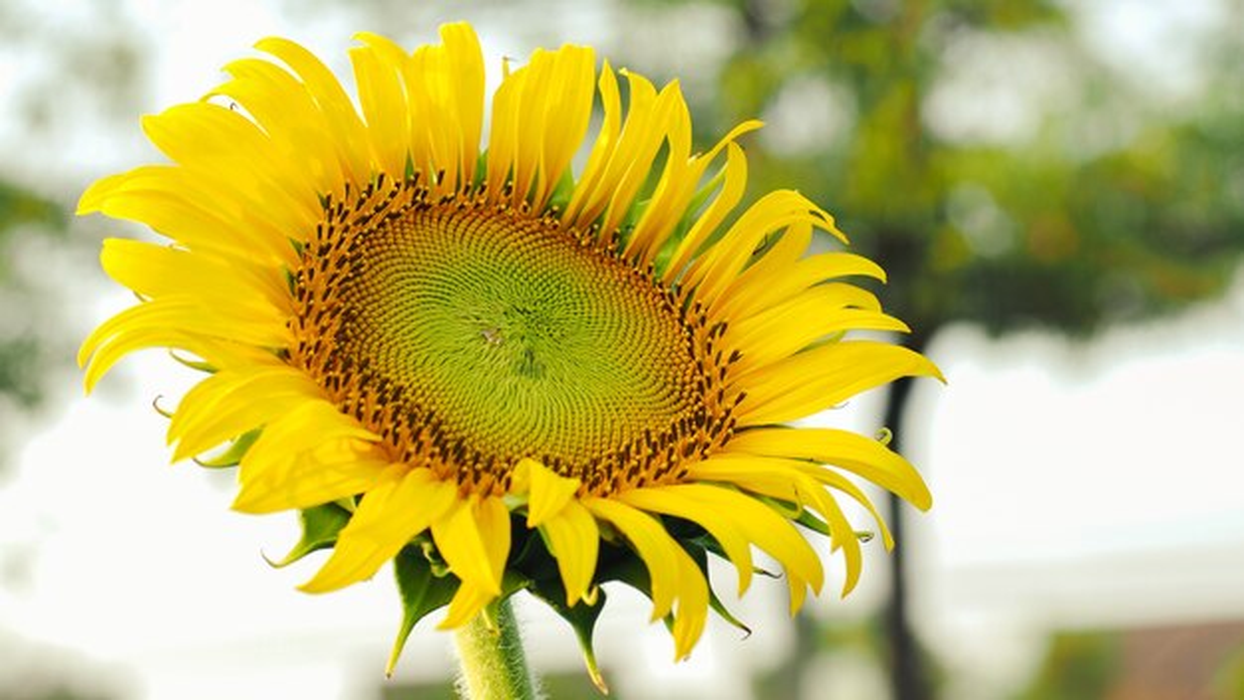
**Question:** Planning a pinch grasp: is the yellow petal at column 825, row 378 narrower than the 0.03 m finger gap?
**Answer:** Yes

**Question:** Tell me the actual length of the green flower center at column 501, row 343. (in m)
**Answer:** 0.106

